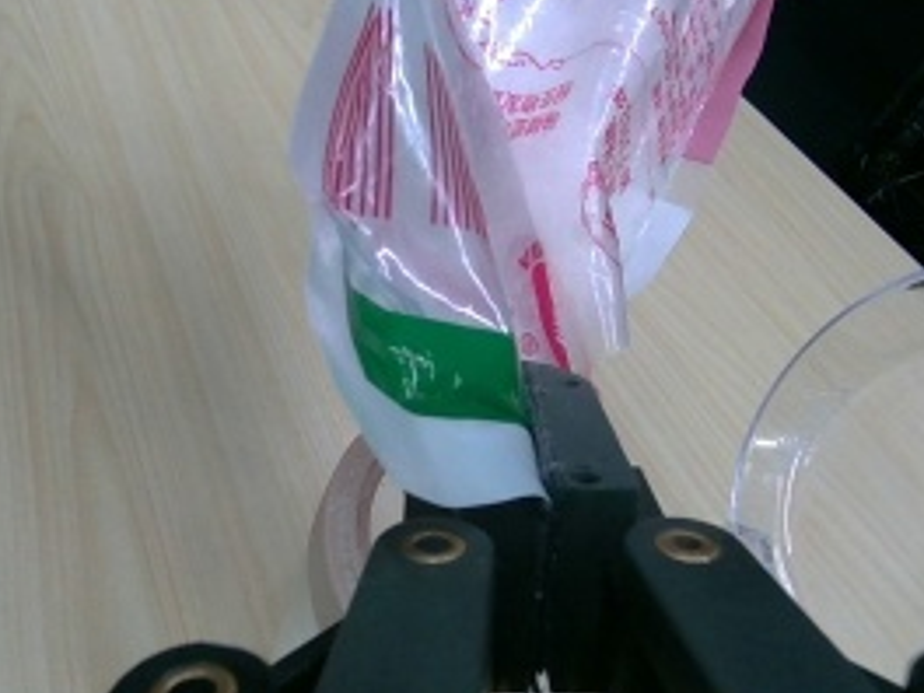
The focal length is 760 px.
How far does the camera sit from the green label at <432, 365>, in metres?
It's 0.101 metres away.
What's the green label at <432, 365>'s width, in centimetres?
Around 1.3 centimetres across.
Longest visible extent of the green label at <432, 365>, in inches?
Around 0.9 inches, longest side.
